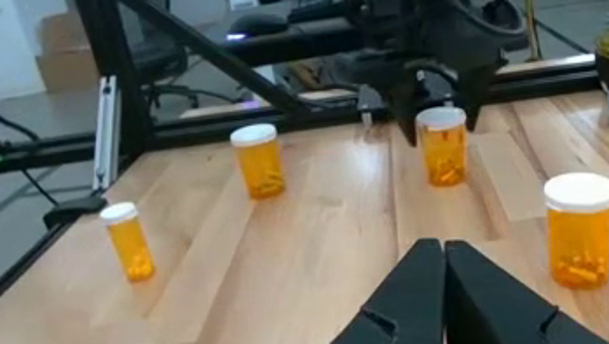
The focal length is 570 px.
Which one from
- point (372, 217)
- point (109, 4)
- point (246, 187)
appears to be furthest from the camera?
point (109, 4)

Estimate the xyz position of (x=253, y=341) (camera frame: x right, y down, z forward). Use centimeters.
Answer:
(-3.0, 10.7, 36.8)

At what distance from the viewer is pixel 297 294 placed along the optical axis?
1.338 ft

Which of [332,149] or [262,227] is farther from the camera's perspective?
[332,149]

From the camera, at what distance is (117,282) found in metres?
0.483

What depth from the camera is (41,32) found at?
4.998 m

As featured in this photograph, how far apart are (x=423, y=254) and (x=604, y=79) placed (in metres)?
0.647

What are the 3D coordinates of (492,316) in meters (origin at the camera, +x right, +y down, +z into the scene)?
(0.024, 0.019, 0.071)

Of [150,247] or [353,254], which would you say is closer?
[353,254]

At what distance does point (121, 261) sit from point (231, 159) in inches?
9.84

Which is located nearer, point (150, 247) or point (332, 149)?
point (150, 247)

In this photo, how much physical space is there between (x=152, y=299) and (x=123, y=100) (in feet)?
1.267

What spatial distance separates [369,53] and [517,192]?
0.590ft

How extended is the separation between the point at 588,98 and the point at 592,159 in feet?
0.613

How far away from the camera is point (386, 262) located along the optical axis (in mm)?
422

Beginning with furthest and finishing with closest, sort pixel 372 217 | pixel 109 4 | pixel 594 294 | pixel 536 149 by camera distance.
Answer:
pixel 109 4
pixel 536 149
pixel 372 217
pixel 594 294

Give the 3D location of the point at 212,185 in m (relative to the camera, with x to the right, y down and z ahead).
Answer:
(-0.096, 0.015, 0.637)

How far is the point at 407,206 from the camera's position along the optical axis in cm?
50.0

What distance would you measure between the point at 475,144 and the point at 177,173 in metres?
0.346

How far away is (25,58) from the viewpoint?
4985mm

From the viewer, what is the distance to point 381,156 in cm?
62.3

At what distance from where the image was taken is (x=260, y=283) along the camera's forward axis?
43.5 centimetres

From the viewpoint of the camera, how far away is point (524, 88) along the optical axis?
0.705 metres
